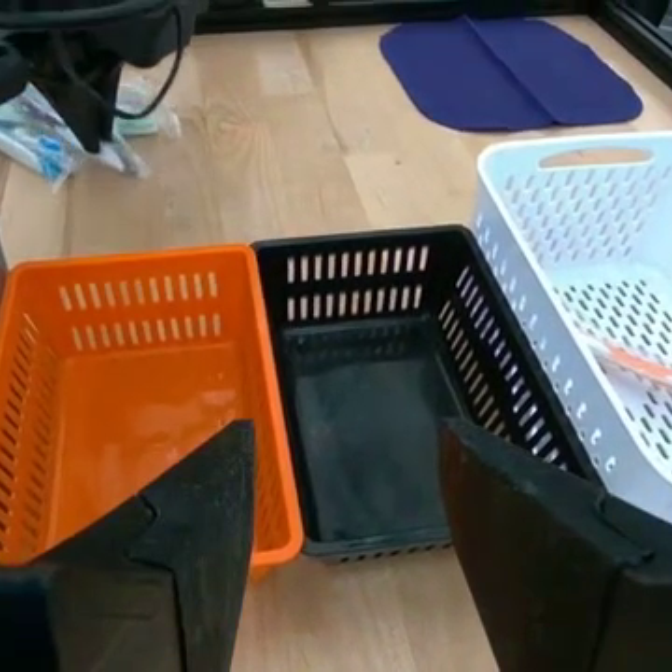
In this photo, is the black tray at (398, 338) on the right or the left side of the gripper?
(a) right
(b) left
a
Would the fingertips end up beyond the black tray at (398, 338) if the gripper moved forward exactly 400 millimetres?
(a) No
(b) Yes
b
